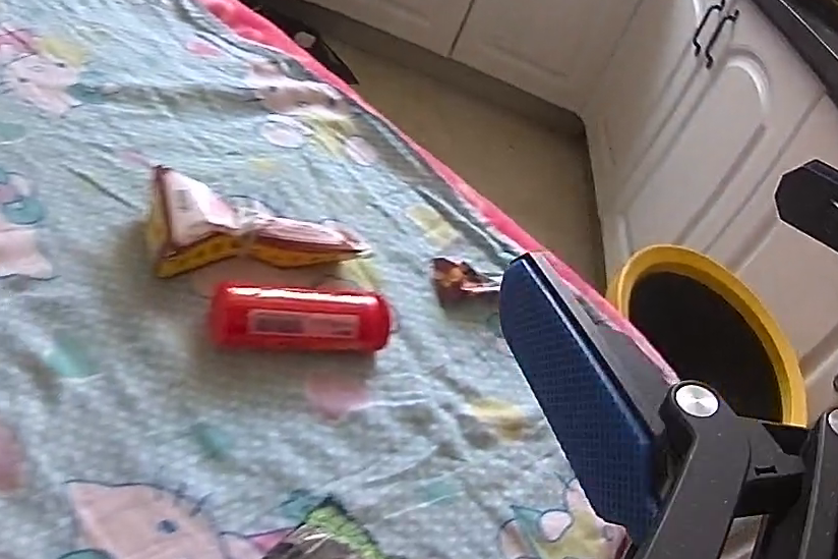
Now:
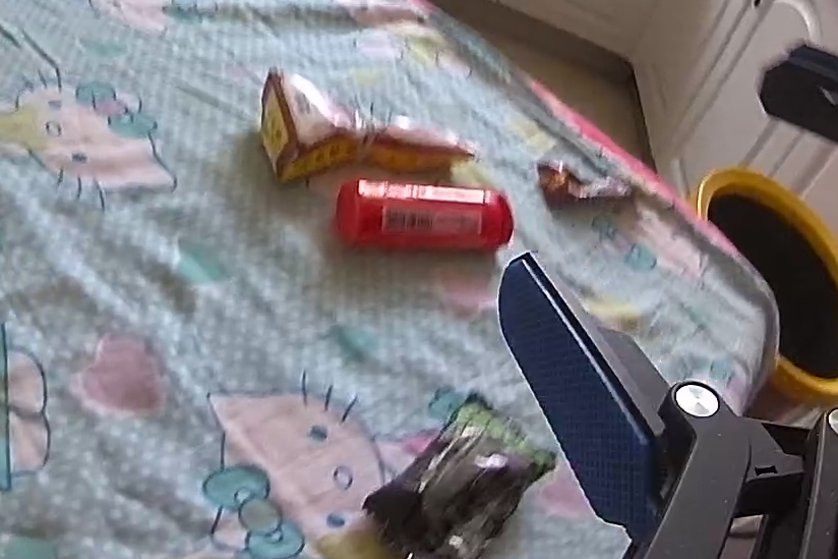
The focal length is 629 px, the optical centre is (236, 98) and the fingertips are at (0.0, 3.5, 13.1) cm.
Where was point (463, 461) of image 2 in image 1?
out of view
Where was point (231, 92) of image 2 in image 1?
[123, 180]
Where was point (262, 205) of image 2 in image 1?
[138, 300]
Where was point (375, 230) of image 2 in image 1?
[244, 333]
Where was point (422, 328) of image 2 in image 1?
[285, 430]
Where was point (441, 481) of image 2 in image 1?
out of view
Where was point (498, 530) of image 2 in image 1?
out of view
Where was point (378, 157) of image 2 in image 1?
[261, 253]
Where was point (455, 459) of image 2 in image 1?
out of view
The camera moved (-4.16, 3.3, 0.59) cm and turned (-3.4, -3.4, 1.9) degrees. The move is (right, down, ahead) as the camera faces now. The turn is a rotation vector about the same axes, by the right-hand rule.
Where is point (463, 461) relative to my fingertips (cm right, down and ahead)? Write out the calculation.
Match in image 1: out of view, so can't triangulate
Depth by eye ~ 19.8 cm
Right of the camera ~ 8.6 cm
Down from the camera ~ 13.8 cm
From the fingertips = (right, down, depth) - fingertips = (8.6, 13.8, 19.8) - (0.0, 3.5, 13.1) = (8.6, 10.3, 6.7) cm
Between the fingers? no
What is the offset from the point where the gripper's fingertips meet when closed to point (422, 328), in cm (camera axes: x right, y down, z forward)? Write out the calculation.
Match in image 1: (285, 430)
Lens distortion: too large to triangulate
Depth by eye ~ 26.5 cm
Right of the camera ~ 8.5 cm
Down from the camera ~ 10.5 cm
From the fingertips = (right, down, depth) - fingertips = (8.5, 10.5, 26.5) - (0.0, 3.5, 13.1) = (8.5, 7.0, 13.4) cm
Between the fingers? no
